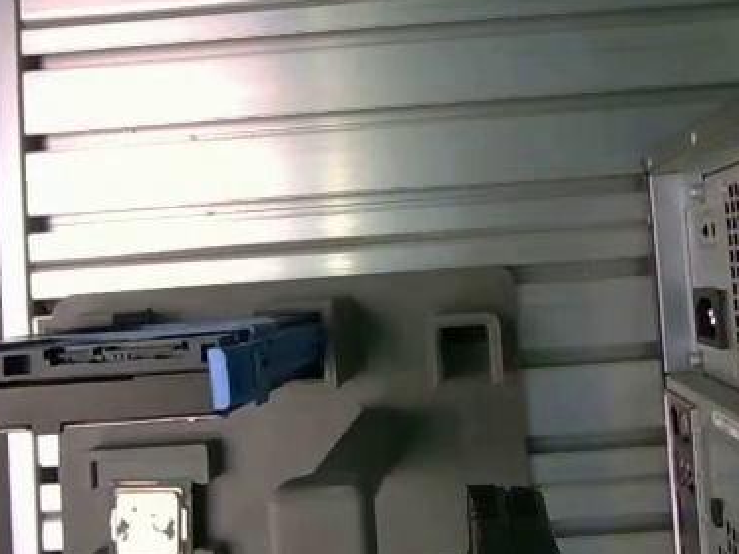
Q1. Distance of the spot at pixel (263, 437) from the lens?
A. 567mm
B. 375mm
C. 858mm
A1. B

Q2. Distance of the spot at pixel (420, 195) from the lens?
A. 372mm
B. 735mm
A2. A

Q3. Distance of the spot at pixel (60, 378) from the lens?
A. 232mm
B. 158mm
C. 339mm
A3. A

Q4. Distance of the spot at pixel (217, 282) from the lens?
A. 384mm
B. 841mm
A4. A

